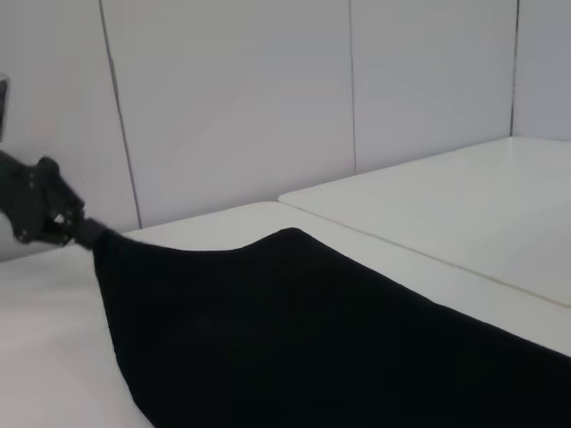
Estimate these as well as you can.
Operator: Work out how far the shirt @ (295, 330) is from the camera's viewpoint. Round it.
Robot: 17 inches
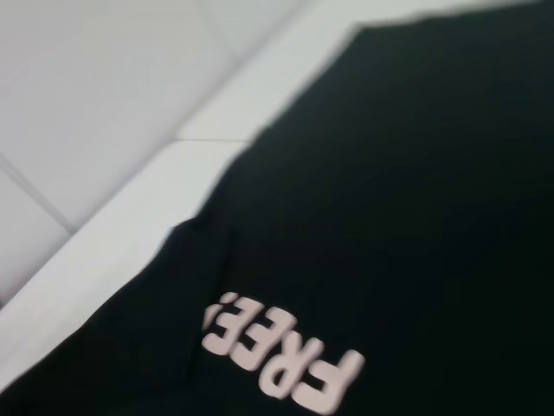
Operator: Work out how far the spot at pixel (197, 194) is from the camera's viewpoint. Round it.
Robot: 25 inches
